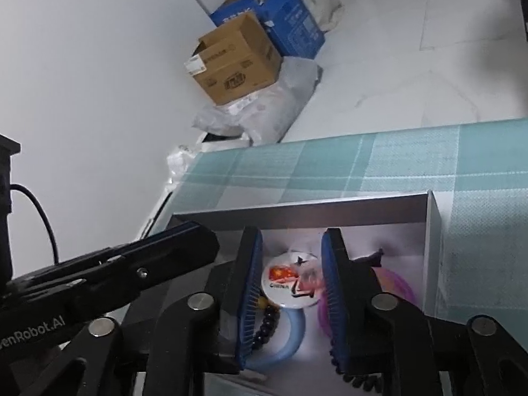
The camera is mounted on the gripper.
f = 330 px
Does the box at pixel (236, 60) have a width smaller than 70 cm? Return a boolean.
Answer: True
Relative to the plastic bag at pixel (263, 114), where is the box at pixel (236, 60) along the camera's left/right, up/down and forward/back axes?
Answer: 9.2 cm to the left, then 18.1 cm up, then 1.5 cm forward
